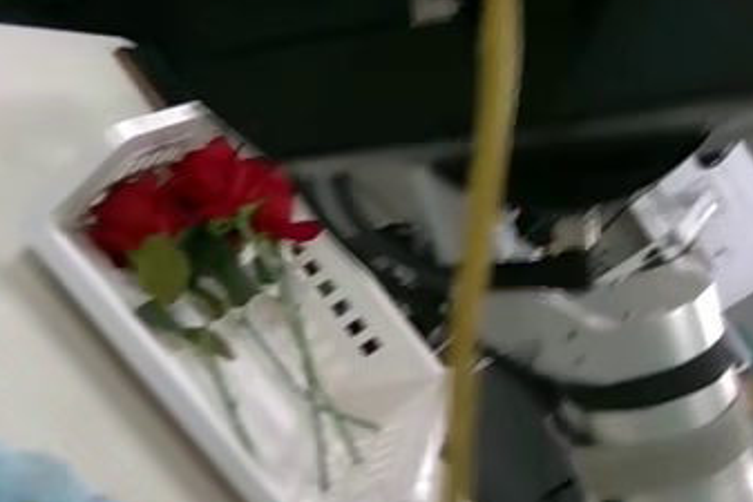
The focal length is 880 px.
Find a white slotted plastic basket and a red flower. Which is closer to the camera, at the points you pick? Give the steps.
White slotted plastic basket: pixel (360, 346), depth ≈ 88.9 cm
Red flower: pixel (130, 213), depth ≈ 69.3 cm
Compare the depths: 69.3 < 88.9
Closer: red flower
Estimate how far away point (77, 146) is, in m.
0.80
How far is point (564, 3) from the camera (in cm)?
12.0
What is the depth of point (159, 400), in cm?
68.6
